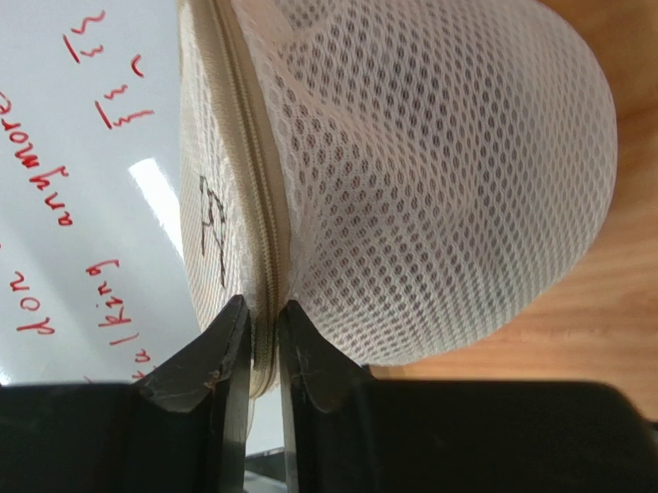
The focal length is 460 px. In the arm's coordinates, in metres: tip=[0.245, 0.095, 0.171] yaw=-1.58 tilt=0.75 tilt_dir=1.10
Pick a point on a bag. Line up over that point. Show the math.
Bag: pixel (399, 134)
Where the gripper would land: (452, 160)
Error right in the image ≈ 0.023 m (as if seen from straight overhead; perspective puts the point's pixel left of the landing spot)
Error up in the image ≈ 0.053 m
Image right, in the arm's axes = (cos(yaw), sin(yaw)) = (cos(-1.58), sin(-1.58)) = (-0.009, -1.000)
Image up, in the arm's axes = (-sin(yaw), cos(yaw)) = (1.000, -0.009)
Move = error right × image right + error up × image up = 0.023 × (-0.009, -1.000) + 0.053 × (1.000, -0.009) = (0.053, -0.023) m
Goal = tip + move = (0.245, 0.095) + (0.053, -0.023) = (0.298, 0.072) m
Distance to move = √(0.053² + (-0.023)²) = 0.058 m
Lined up to begin with (within 0.02 m)? 0.058 ≥ 0.02, so no
